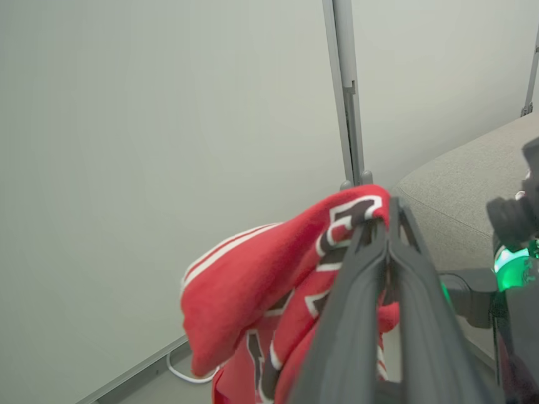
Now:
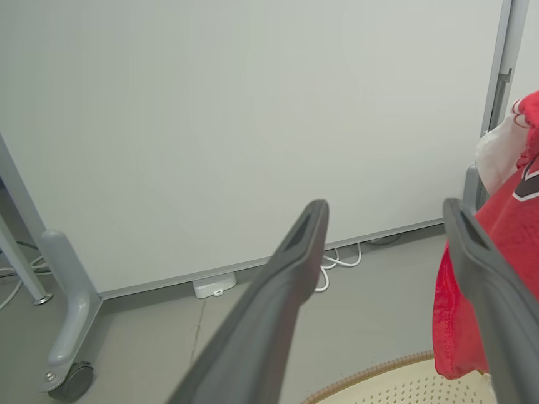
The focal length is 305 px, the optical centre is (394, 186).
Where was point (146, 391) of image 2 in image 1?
out of view
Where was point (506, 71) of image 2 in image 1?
[349, 84]
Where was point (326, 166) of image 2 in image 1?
[166, 243]
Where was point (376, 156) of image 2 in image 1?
[228, 210]
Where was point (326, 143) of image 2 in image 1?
[156, 219]
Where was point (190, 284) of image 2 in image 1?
out of view
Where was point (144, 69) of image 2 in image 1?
out of view
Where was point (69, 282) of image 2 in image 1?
out of view
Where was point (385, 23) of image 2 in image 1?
[187, 64]
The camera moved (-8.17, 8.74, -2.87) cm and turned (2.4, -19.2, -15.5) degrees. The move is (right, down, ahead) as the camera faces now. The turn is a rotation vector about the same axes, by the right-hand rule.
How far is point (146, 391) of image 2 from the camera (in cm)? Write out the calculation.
In image 1: out of view, so can't triangulate
Depth by eye ≈ 52.0 cm
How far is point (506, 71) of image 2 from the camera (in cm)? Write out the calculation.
In image 1: (349, 84)
Lens distortion: small
Corrected for the turn = (349, 84) rotated by (-2.4, 19.2, 15.5) degrees = (479, 102)
Shift in y = 102 - 71 = 31 px
Pixels from centre = 102 - 186 = -84 px
Depth = (focal length · move down - pixels from centre · move ahead) / shift = (305 · 8.74 - (-84) · (-2.87)) / 31 = (2665.7 - 241.08) / 31 = 2424.62 / 31 = 78.2 cm
